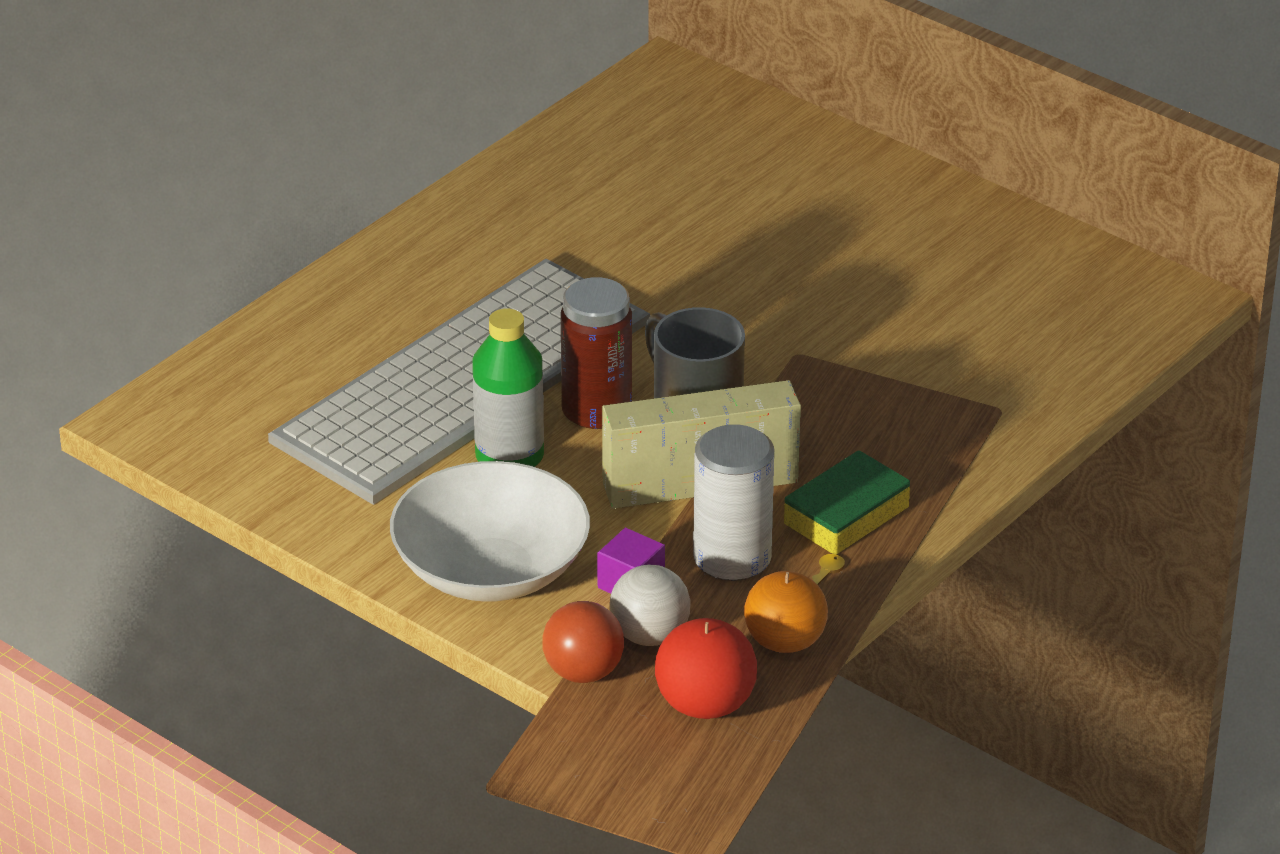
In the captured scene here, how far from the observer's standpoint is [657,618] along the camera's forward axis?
10.449 ft

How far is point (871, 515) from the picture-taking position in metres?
3.330

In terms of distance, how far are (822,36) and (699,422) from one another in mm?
631

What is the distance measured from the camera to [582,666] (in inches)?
124.11

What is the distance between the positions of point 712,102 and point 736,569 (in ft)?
2.435

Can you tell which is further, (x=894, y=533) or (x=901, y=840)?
(x=901, y=840)

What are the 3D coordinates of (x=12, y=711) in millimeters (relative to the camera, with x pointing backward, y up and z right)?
(-3019, -220, -485)

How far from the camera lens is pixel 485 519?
3.343 m

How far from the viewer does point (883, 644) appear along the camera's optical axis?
4212mm

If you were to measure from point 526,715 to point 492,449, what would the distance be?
0.887 meters

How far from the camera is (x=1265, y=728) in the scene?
421.9cm

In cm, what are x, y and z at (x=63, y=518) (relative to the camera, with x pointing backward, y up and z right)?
(-449.9, -10.5, -66.4)

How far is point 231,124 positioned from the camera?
202.68 inches

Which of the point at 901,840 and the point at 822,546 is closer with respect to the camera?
the point at 822,546

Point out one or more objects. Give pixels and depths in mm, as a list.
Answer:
- bottle (508, 393): 3355 mm
- box (673, 432): 3332 mm

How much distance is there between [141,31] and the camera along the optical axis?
17.483 feet

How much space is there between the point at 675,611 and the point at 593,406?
1.007 feet
